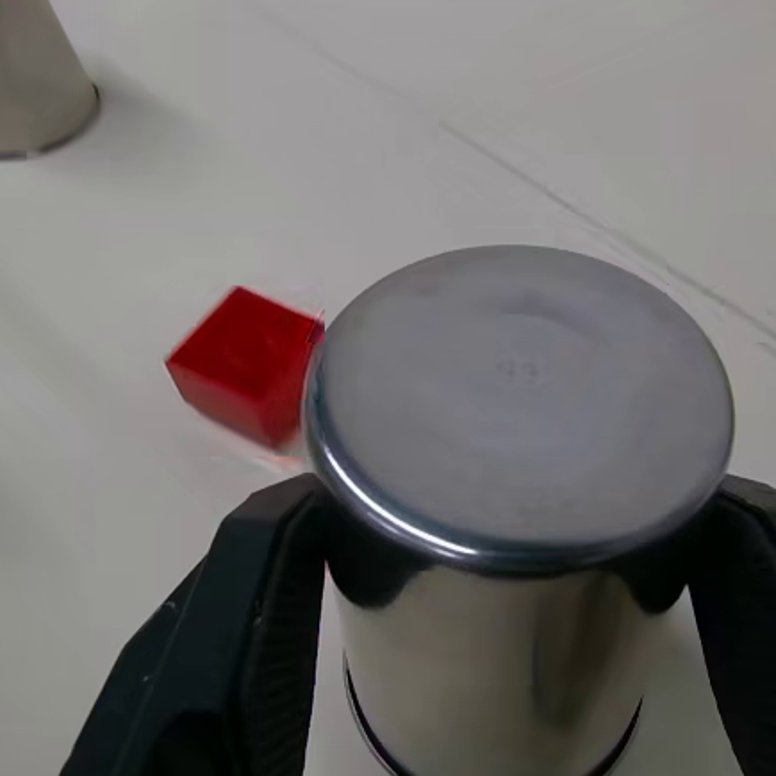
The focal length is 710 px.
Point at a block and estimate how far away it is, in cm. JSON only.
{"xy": [243, 364], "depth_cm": 18.9}
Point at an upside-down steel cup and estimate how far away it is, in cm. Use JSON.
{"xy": [514, 466], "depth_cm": 7.5}
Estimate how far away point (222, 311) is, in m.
0.198
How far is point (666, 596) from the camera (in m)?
0.083
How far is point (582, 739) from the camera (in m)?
0.097
